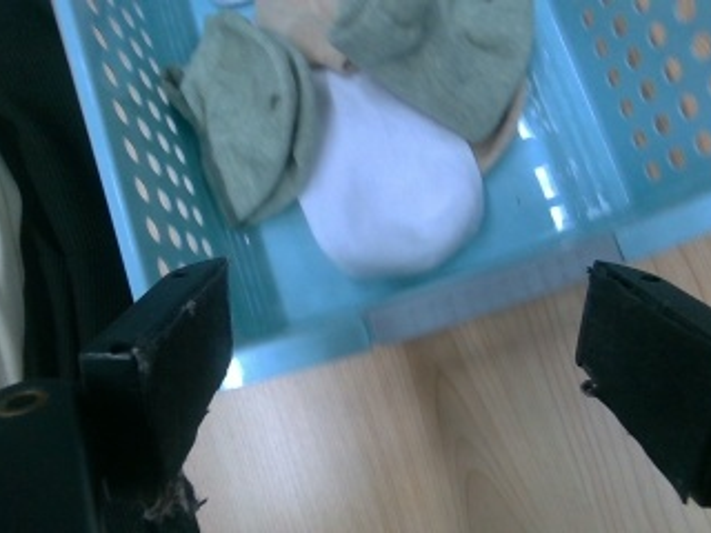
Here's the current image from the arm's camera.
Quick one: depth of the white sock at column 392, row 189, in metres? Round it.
0.21

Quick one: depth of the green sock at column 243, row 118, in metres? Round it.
0.20

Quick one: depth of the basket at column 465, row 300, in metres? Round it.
0.14

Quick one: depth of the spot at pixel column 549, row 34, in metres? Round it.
0.23

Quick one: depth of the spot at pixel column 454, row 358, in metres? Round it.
0.22

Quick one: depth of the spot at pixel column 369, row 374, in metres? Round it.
0.22

